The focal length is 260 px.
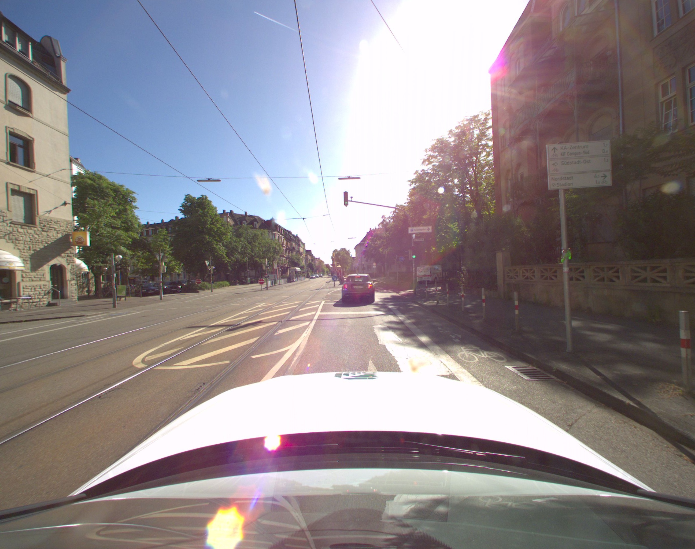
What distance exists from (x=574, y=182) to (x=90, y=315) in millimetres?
19978

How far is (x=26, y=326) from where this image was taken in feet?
35.7

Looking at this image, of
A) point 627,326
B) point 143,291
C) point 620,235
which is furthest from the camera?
point 143,291

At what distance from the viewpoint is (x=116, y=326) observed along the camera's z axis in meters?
9.29

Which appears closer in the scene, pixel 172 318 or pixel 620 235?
pixel 620 235

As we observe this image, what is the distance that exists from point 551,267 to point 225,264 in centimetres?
4813

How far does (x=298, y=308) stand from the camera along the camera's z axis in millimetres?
11294

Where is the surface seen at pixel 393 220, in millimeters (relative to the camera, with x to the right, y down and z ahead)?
(6124, -7782, 39074)

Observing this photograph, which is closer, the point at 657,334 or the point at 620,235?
the point at 657,334

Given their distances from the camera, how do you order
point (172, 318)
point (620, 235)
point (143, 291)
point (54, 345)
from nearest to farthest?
point (54, 345) → point (620, 235) → point (172, 318) → point (143, 291)

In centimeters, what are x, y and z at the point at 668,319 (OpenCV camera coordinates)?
(681, 99, 561)

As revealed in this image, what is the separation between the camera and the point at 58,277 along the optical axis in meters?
18.0

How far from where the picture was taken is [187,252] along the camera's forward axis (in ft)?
120

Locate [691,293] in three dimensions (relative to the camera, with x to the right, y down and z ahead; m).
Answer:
(6.82, 0.42, 5.23)

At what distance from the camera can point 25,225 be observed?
15911 millimetres

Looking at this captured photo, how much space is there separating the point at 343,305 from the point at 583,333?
27.7 ft

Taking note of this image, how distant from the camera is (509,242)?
37.1 feet

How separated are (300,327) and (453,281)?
44.1ft

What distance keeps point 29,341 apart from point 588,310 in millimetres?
15978

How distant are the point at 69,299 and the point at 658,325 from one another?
29.2 metres

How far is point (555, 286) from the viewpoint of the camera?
849 centimetres

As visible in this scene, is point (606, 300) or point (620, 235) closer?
point (606, 300)

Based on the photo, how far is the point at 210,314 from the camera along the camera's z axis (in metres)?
10.9
